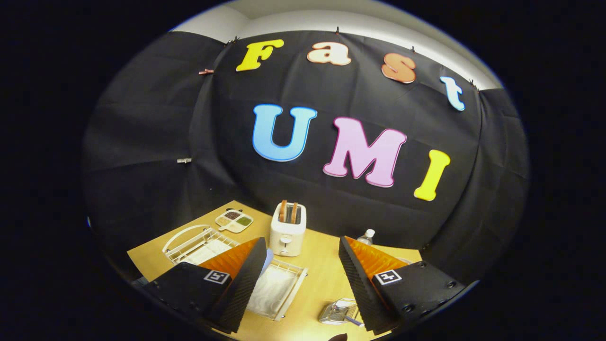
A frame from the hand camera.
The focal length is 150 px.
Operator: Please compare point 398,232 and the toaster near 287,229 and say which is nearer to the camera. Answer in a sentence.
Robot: That's the toaster near 287,229.
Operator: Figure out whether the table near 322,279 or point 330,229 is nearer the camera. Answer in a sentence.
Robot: The table near 322,279 is closer to the camera.
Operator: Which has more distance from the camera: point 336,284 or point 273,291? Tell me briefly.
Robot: Probably point 336,284.
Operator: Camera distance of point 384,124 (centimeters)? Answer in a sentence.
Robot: I'd say 60 cm.
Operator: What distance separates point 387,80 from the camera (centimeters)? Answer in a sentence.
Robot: I'd estimate 54 cm.
